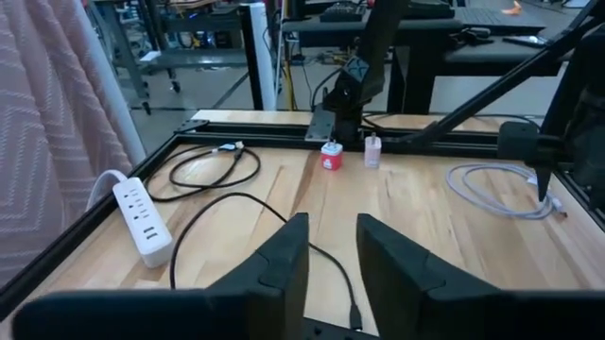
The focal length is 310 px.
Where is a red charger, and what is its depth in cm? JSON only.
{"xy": [333, 147], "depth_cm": 56.6}
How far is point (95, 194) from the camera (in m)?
0.580
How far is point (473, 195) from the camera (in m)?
0.492
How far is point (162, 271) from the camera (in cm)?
39.7
